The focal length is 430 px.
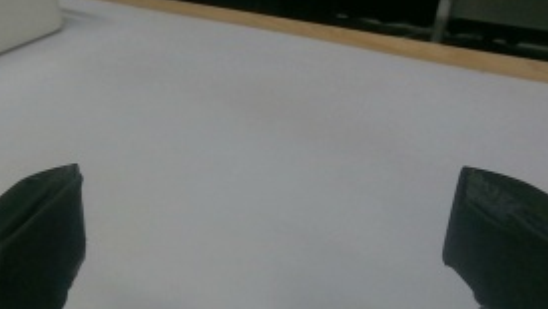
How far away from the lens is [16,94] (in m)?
0.353

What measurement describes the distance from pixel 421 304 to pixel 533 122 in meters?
0.199

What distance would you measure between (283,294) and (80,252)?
0.136 m

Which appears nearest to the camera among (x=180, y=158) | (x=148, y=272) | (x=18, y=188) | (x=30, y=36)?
(x=18, y=188)

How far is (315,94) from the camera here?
36.2cm

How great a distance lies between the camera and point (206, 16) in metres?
0.565

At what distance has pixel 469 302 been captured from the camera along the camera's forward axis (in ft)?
0.669

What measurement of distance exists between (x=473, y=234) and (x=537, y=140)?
0.881 feet

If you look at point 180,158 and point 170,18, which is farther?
point 170,18

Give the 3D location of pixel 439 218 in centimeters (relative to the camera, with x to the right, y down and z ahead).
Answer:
(8.9, 3.5, 24.8)

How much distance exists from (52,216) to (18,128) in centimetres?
28.8

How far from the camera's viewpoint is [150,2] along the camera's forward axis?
617 mm

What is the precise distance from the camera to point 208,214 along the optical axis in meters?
0.244

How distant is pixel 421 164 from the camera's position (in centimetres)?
28.8

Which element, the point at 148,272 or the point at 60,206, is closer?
the point at 60,206

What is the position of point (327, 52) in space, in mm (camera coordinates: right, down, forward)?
(50, -98, 431)

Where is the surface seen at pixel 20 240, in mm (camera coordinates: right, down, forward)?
(-39, 13, 62)

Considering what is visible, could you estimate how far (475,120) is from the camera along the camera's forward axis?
33.4 centimetres

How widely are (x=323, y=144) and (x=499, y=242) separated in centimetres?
22.5

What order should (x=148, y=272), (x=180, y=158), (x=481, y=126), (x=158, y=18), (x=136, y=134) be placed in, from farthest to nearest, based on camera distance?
1. (x=158, y=18)
2. (x=481, y=126)
3. (x=136, y=134)
4. (x=180, y=158)
5. (x=148, y=272)

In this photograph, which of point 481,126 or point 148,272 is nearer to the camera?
point 148,272

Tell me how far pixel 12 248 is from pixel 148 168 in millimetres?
220

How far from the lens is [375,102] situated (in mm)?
354
